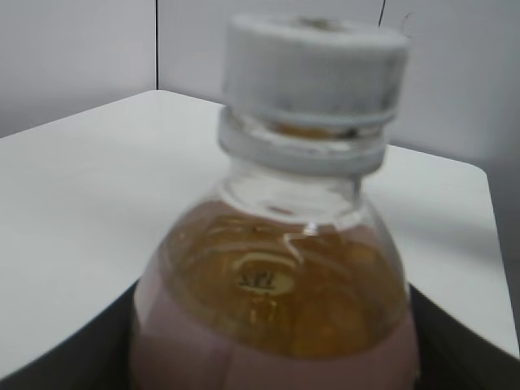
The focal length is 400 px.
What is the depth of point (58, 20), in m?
0.587
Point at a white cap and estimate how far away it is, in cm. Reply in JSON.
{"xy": [307, 72], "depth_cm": 57.2}
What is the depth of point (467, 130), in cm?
58.4
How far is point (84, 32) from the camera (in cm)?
62.8
